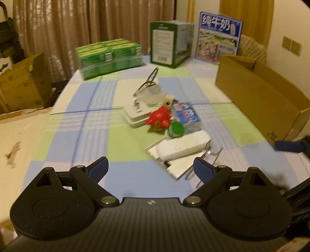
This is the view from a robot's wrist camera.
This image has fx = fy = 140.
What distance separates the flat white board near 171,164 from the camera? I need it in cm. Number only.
26.0
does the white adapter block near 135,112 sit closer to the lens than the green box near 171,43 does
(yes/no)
yes
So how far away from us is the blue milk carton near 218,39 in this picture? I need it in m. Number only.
0.593
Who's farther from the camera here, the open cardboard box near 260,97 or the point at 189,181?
open cardboard box near 260,97
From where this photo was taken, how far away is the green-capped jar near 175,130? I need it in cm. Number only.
28.1
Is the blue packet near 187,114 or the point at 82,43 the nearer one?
blue packet near 187,114
